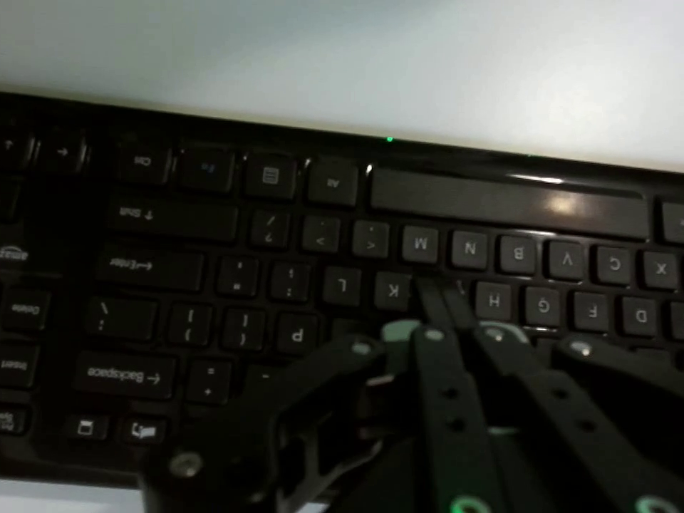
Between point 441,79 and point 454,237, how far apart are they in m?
0.07

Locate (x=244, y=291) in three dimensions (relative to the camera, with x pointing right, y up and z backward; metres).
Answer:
(-0.035, -0.013, -0.187)

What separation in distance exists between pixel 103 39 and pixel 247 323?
0.14 metres

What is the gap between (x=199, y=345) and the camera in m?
0.18

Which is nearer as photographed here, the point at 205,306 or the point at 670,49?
the point at 205,306

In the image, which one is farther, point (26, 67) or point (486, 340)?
point (26, 67)

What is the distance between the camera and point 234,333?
0.18 meters

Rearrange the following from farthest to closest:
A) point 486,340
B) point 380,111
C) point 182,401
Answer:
point 380,111
point 182,401
point 486,340

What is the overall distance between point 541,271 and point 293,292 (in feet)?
0.31

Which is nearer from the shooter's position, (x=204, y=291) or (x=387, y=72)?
(x=204, y=291)

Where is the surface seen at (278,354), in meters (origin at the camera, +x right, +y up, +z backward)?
(-0.022, -0.035, -0.184)

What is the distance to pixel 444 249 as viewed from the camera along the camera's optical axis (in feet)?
0.65

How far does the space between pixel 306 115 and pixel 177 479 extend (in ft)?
0.55

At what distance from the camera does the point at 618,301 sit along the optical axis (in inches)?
7.89

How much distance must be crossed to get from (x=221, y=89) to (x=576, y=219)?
0.15 m

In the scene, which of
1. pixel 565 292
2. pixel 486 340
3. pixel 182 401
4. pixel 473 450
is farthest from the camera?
pixel 565 292

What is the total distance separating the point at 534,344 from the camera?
194 millimetres

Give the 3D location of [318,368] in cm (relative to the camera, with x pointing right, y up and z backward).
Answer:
(-0.5, -2.4, -11.3)

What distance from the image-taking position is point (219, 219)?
0.19 meters

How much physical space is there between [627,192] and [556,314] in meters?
0.06

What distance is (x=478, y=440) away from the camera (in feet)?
0.28

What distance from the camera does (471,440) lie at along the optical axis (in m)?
0.08

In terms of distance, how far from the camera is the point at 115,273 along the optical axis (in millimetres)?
184
